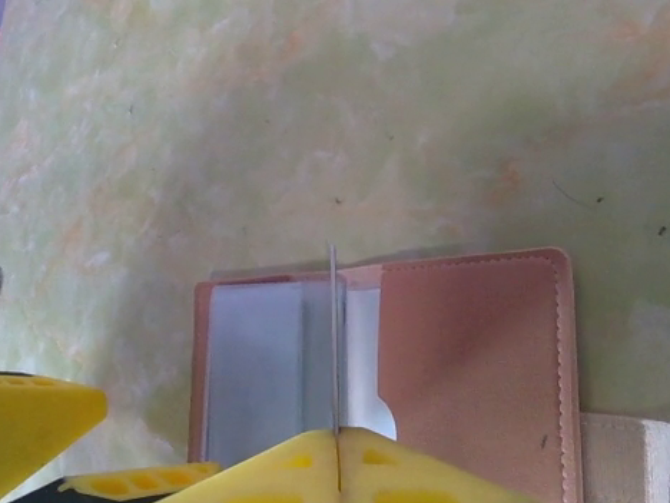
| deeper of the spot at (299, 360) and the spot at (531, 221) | The spot at (299, 360). |
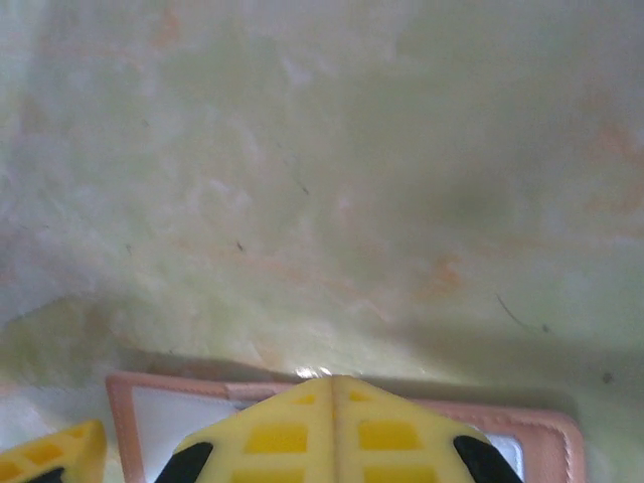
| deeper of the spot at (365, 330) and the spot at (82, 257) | The spot at (82, 257). |
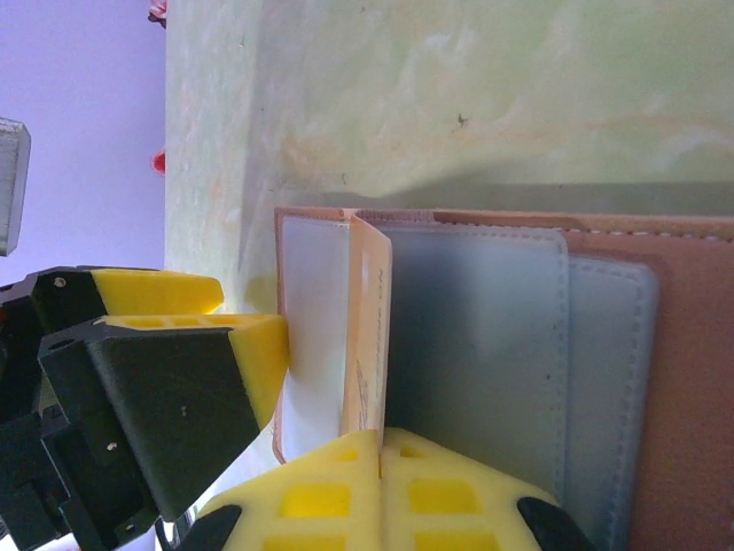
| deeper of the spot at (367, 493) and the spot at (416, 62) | The spot at (416, 62). |
